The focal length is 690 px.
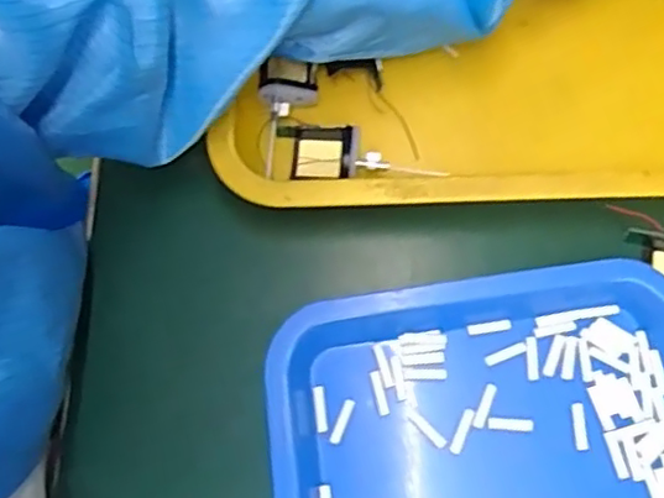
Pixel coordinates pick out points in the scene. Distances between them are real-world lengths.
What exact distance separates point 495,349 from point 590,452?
0.225ft

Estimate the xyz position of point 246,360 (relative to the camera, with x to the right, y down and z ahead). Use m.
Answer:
(-0.046, 0.060, 0.399)

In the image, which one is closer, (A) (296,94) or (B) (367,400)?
(B) (367,400)

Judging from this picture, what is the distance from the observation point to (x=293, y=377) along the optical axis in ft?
1.263

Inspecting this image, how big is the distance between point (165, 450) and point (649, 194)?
293 mm

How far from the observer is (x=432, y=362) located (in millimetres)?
383

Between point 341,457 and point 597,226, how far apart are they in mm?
191

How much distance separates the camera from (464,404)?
37.5 centimetres

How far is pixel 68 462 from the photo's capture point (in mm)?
382

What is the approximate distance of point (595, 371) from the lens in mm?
378

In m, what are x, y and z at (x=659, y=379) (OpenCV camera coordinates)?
(0.175, 0.068, 0.374)

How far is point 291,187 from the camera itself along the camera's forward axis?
384 millimetres

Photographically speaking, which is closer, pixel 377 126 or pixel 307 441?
pixel 307 441

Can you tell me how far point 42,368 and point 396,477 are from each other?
18.0 cm

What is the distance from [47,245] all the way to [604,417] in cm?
28.8

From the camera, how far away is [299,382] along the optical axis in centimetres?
38.6

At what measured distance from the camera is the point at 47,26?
245mm

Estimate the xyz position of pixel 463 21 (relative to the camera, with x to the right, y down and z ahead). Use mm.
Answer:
(74, -129, 377)

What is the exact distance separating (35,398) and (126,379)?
85mm

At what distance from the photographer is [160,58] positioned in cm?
30.4

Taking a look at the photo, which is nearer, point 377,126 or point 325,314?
point 325,314
